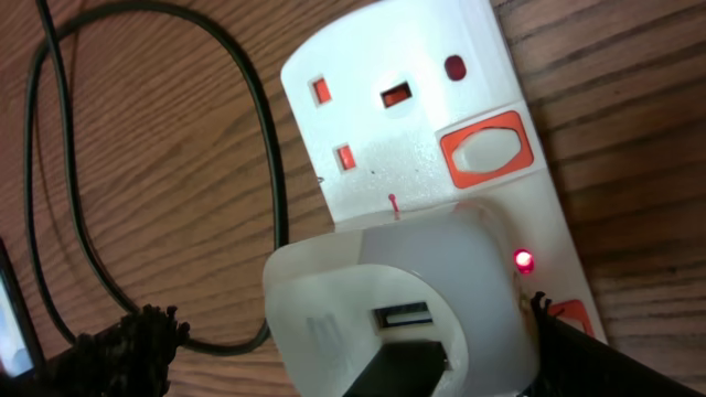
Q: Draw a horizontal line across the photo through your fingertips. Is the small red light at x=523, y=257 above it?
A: Yes.
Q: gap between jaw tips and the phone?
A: About 38.2 cm.
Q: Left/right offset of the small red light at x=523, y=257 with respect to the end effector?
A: 4.7 cm right.
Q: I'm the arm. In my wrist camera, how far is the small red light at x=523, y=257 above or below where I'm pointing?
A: 1.6 cm up.
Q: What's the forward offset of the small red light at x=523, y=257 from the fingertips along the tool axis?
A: About 0.9 cm.
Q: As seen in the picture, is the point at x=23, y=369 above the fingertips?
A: No.
